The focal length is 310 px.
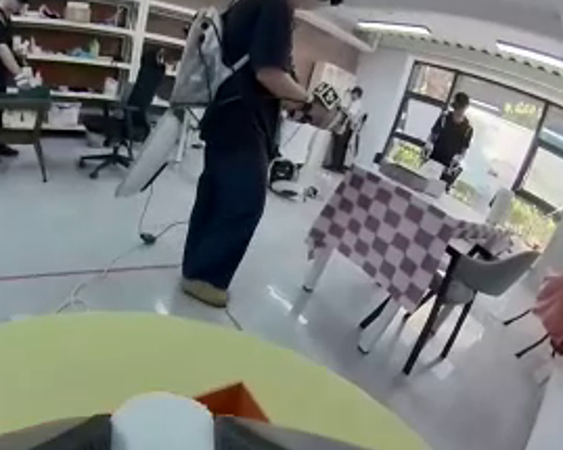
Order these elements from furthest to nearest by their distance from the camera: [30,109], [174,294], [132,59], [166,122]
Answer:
[132,59] → [30,109] → [174,294] → [166,122]

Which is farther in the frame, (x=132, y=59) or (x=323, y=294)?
(x=132, y=59)

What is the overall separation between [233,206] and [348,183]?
2.319 ft

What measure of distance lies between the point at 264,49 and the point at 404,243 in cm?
98.2

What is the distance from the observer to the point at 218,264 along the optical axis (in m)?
1.42

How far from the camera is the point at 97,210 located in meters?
1.97

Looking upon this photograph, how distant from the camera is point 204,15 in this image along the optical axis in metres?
1.05

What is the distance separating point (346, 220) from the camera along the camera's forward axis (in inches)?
68.38

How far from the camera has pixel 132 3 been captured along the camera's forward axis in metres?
3.50

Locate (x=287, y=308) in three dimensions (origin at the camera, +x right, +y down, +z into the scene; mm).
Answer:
(46, 448, 1725)

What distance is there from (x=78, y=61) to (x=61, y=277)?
135.44 inches

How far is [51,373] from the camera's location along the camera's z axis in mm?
198

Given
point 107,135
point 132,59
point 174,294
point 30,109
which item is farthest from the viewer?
point 132,59

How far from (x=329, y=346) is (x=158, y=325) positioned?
1.41 m

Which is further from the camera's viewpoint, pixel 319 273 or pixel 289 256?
pixel 289 256

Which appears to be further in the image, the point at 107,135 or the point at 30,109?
the point at 107,135

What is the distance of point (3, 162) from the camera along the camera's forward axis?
2.21 meters

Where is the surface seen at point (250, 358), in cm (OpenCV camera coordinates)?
(-2.7, 14.0, 31.9)

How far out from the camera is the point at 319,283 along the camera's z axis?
210.7 centimetres

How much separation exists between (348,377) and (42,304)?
1.42 m

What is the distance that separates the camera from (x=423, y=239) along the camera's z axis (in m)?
1.40

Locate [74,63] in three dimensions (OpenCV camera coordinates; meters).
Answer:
(-2.591, -2.316, 3.443)

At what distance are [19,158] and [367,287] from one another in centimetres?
335.6
